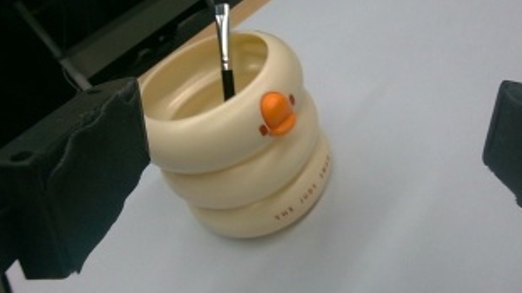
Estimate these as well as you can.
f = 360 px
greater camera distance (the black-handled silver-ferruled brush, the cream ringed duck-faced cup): the black-handled silver-ferruled brush
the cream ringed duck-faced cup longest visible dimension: 0.13 m
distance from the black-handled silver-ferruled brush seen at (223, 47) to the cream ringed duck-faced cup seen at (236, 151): 0.08 m
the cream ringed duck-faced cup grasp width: 0.09 m
